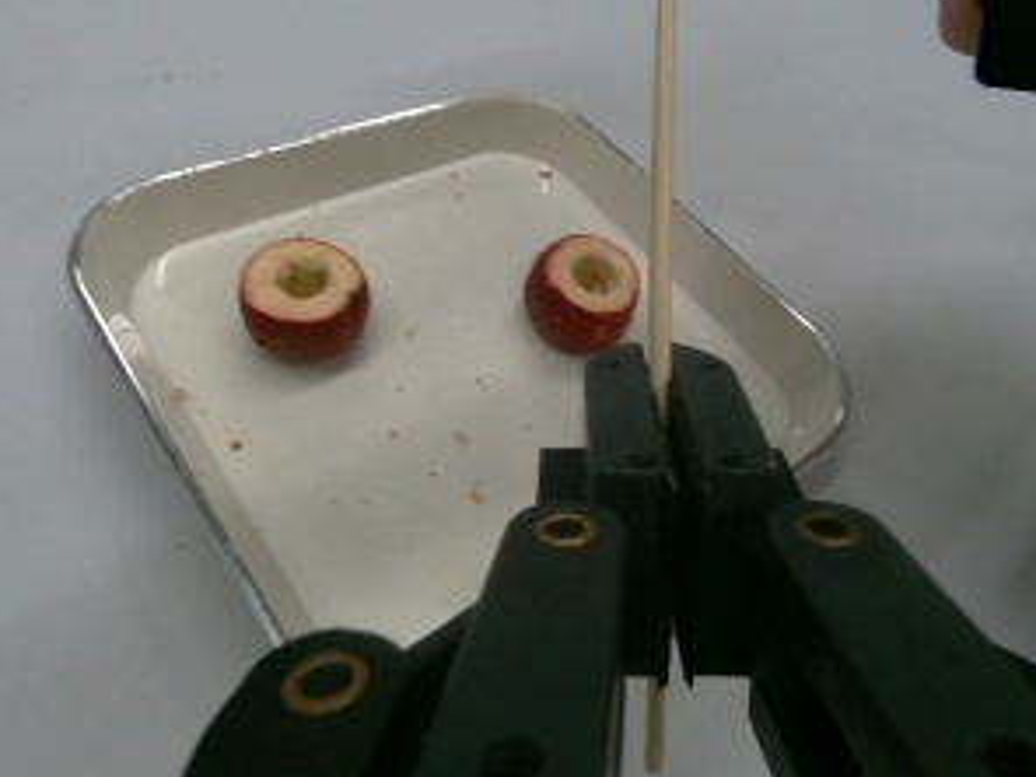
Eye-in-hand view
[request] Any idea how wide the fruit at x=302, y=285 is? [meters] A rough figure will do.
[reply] About 0.03 meters
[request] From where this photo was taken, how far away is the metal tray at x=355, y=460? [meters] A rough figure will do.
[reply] About 0.17 meters
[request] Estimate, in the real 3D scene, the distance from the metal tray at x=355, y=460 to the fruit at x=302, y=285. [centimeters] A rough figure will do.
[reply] About 5 centimeters
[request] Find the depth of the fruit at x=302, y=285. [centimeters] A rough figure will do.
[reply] About 18 centimeters
